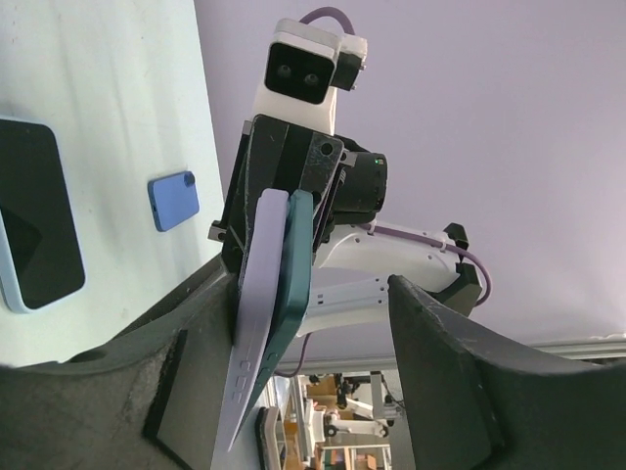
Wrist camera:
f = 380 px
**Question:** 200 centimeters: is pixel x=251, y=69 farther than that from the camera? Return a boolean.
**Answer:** false

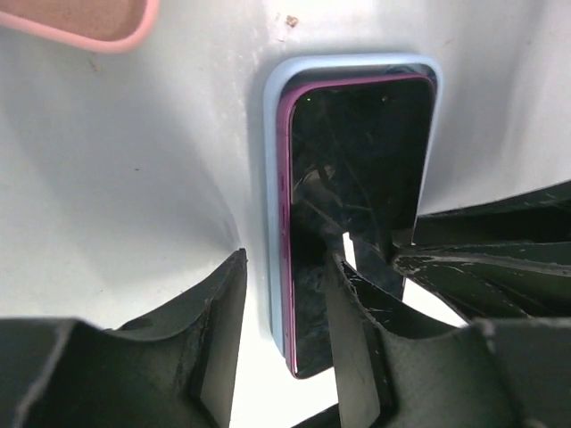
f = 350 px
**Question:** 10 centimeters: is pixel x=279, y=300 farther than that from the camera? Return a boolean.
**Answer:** true

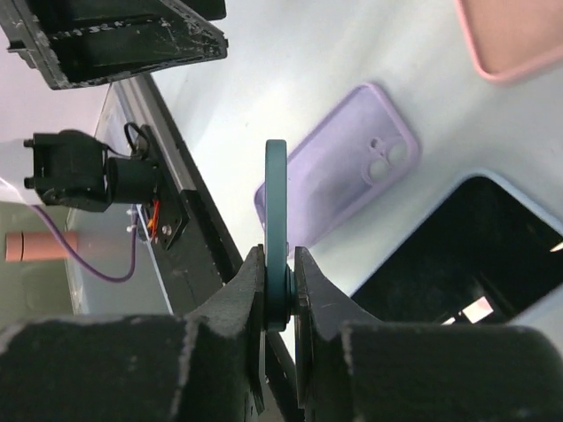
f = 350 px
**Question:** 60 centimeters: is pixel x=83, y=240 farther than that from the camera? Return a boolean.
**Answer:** true

